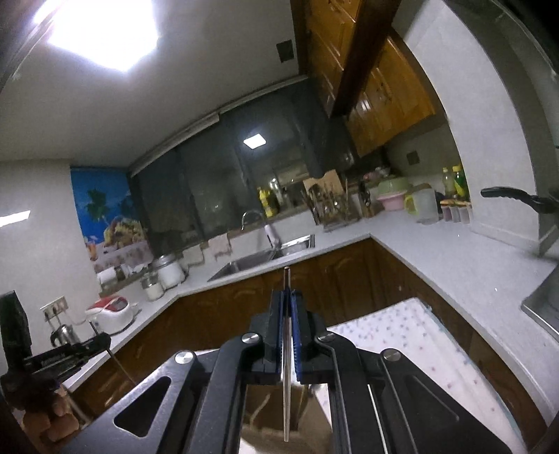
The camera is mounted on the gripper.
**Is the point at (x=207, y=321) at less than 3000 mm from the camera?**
Yes.

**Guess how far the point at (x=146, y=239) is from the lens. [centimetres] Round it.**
209 cm.

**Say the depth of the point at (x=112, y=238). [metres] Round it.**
1.61 m.

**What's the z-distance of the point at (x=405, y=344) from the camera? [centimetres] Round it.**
36 cm.

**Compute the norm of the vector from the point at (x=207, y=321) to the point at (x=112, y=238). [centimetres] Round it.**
130 cm.

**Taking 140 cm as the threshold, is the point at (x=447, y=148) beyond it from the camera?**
No.

